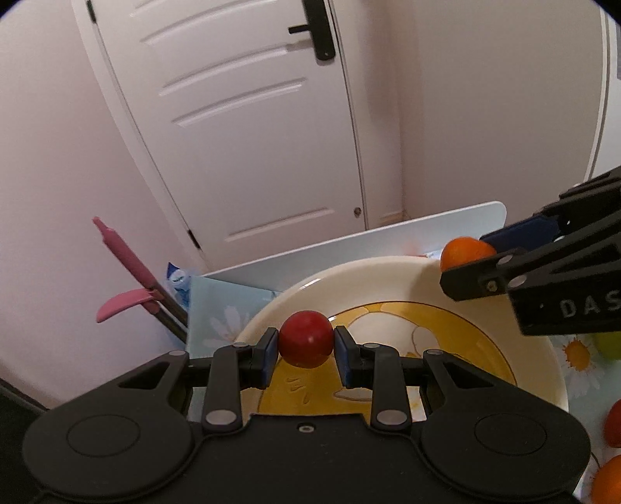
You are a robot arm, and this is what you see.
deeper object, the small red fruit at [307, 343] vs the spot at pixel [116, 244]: the spot at pixel [116, 244]
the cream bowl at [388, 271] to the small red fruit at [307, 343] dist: 8.4 centimeters
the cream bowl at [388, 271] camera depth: 19.2 centimeters
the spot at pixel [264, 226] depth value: 125.0 centimeters
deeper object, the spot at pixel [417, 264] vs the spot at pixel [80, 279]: the spot at pixel [80, 279]
